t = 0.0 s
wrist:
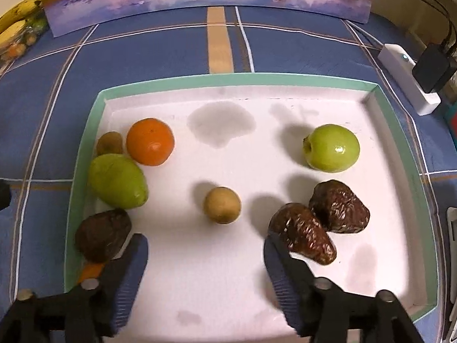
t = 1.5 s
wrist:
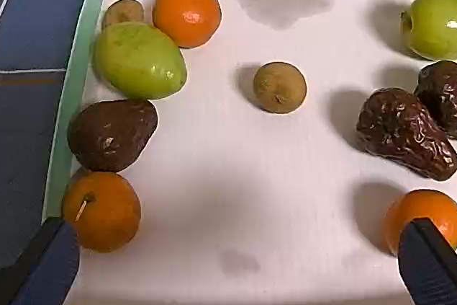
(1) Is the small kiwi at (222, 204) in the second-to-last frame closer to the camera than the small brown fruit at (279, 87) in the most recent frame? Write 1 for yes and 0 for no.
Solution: 1
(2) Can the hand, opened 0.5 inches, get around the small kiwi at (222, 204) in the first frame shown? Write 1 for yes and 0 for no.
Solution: 0
